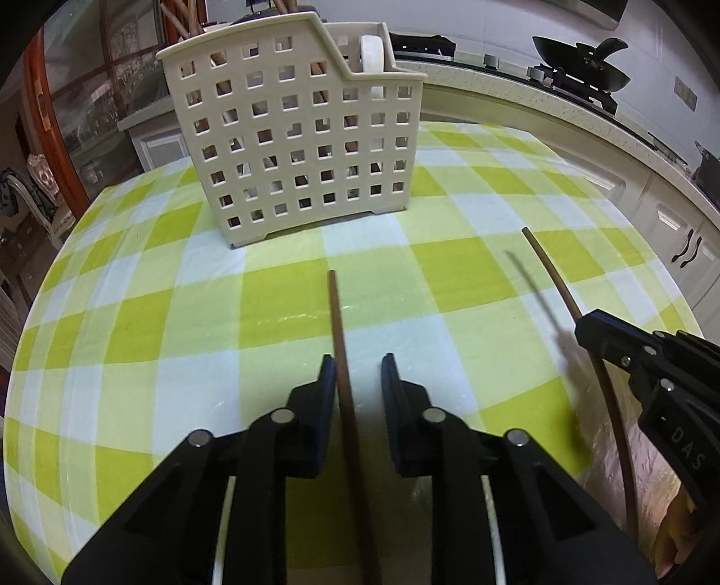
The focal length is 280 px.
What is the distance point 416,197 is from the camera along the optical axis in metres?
0.225

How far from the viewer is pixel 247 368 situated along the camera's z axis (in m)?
0.134

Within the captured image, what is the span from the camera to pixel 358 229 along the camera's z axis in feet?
0.650

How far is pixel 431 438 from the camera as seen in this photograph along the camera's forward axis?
0.239 ft

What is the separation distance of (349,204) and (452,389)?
5.51 inches

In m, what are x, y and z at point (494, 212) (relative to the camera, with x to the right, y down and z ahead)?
(0.118, -0.073, 0.214)

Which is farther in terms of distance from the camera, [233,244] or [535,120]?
[535,120]

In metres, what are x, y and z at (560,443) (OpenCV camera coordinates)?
(0.105, 0.076, 0.101)

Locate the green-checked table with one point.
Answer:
(473, 279)

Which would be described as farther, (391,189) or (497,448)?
(391,189)

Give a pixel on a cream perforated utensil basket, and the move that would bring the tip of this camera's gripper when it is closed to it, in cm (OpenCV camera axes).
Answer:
(293, 139), offset (-3.8, -12.6, 1.0)

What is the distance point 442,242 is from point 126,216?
1.180 feet

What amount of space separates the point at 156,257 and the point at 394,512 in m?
0.249

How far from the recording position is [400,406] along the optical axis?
87mm

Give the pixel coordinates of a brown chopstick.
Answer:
(341, 360)

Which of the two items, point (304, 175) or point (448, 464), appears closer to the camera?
point (448, 464)

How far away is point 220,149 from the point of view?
0.424ft

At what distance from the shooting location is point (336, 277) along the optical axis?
6.68 inches

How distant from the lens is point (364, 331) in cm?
14.7

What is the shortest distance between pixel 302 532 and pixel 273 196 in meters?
0.188
